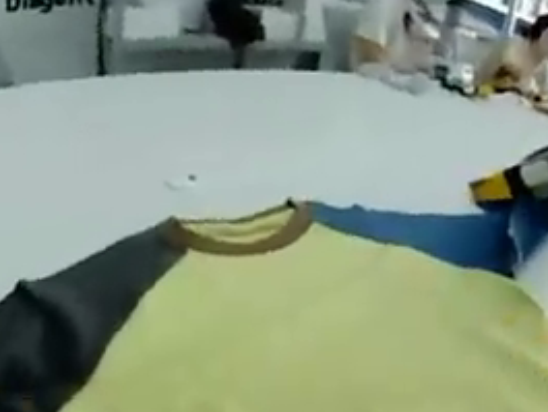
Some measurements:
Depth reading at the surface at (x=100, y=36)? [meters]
2.29 m
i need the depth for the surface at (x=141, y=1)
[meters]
1.98 m
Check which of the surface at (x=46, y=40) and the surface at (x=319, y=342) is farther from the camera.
The surface at (x=46, y=40)
